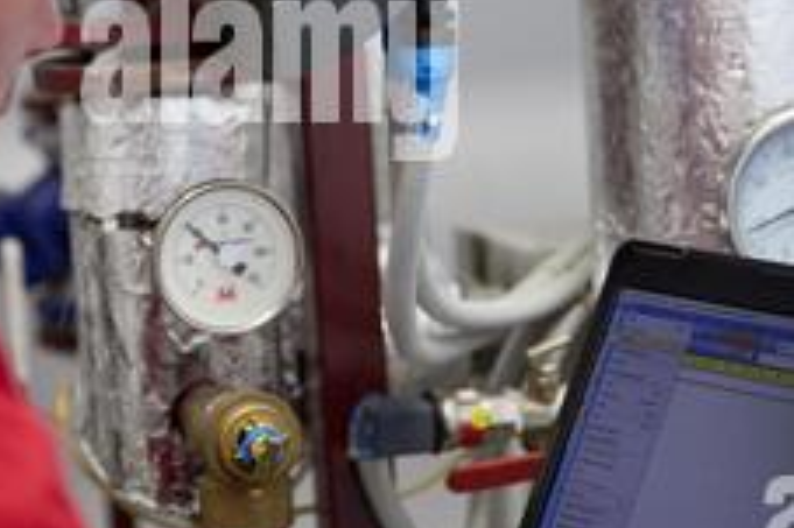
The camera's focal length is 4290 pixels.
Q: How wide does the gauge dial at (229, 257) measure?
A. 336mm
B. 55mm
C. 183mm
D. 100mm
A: D.
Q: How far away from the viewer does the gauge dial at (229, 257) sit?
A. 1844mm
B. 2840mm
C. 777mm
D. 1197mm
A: B.
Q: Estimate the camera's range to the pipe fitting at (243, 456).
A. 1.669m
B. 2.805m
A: B.
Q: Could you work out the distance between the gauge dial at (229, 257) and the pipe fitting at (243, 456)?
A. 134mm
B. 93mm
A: A.
